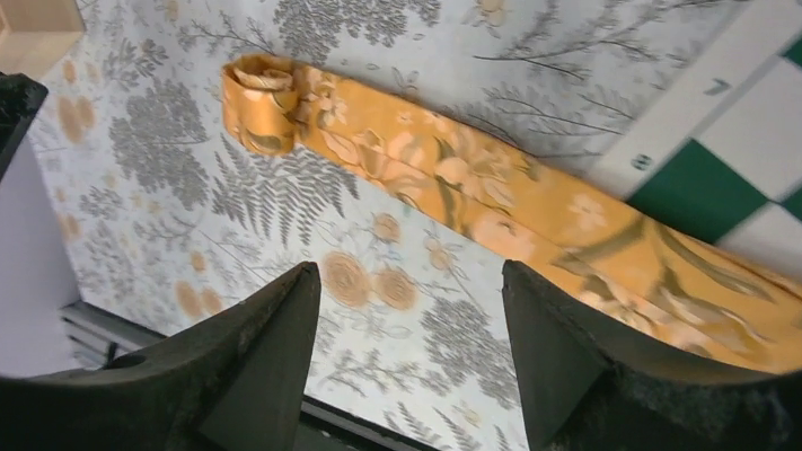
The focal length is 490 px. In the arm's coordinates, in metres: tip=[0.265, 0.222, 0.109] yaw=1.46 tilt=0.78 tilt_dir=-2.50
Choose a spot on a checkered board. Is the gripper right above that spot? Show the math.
Checkered board: pixel (765, 182)
Going straight down, the gripper lands at: (528, 195)
Offset right in the picture: about 0.088 m
Offset up in the picture: about 0.018 m
Picture right, in the arm's axes = (cos(yaw), sin(yaw)) = (cos(1.46), sin(1.46)) = (0.111, 0.994)
Picture up, in the arm's axes = (-sin(yaw), cos(yaw)) = (-0.994, 0.111)
Move = offset right * picture right + offset up * picture up = 0.088 * (0.111, 0.994) + 0.018 * (-0.994, 0.111) = (-0.008, 0.089) m
Target = tip + move = (0.265, 0.222) + (-0.008, 0.089) = (0.257, 0.311) m
Distance to move = sqrt((-0.008)^2 + 0.089^2) = 0.089 m
Lined up (within 0.02 m)? 0.089 >= 0.02, so no
